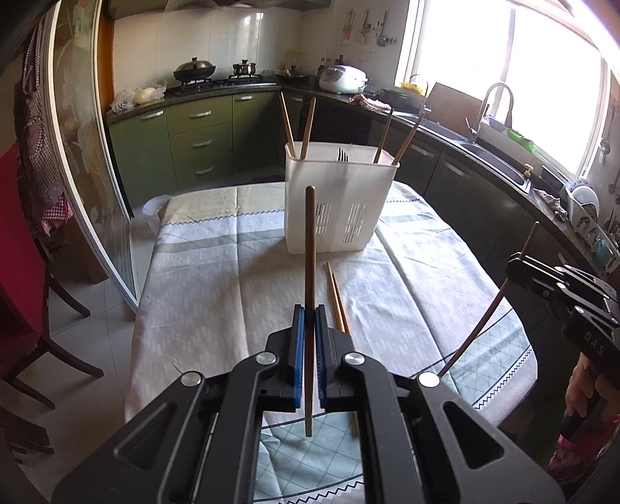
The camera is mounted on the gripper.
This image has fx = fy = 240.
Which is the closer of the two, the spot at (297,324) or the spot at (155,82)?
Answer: The spot at (297,324)
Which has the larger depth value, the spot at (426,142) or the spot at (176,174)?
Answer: The spot at (176,174)
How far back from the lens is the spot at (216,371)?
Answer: 0.23 metres
